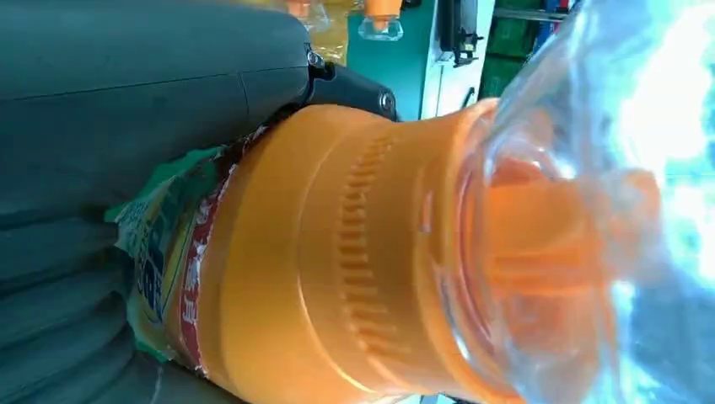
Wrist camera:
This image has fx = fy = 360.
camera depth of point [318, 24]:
37 cm
